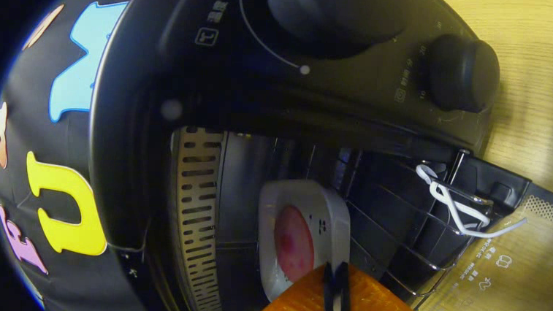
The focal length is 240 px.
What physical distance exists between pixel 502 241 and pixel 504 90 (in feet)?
0.385

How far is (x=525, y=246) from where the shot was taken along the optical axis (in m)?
0.063

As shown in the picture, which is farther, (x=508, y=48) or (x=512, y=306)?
(x=508, y=48)

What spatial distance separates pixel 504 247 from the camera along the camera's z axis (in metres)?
0.077

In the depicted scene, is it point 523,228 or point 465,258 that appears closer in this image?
point 523,228

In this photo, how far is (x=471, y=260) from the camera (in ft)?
0.310

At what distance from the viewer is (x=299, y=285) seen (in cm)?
10.9

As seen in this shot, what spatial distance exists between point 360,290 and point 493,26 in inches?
9.59

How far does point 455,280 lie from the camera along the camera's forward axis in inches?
3.93

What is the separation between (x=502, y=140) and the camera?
3.83 inches

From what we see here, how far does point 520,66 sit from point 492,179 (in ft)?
0.352

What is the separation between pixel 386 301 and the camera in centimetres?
8.1

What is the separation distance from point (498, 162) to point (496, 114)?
39mm

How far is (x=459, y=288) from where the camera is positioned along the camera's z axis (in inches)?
3.73

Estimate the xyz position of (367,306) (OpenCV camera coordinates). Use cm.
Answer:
(3.5, 7.9, 7.9)

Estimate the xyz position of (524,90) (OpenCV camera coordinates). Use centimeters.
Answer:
(15.3, -5.6, 8.0)
